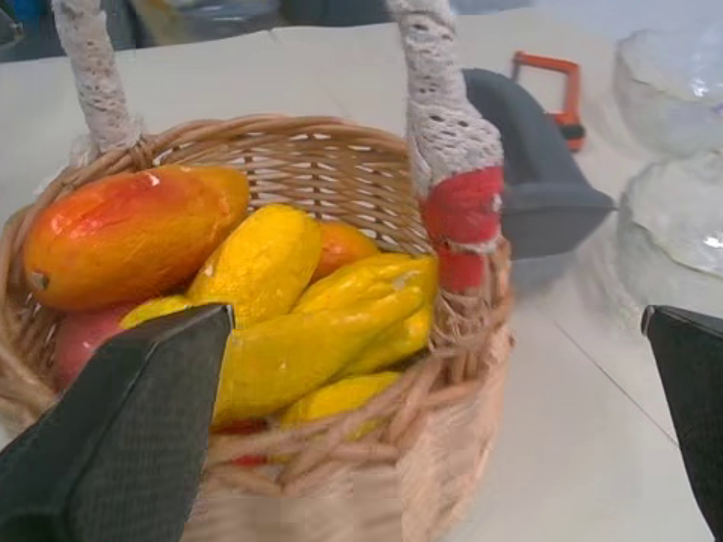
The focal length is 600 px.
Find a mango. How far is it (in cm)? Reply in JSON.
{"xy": [124, 239], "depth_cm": 21.1}
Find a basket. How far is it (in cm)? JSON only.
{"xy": [302, 533], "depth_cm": 17.5}
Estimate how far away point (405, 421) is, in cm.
16.9
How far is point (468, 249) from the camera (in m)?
0.162
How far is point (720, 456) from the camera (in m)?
0.078
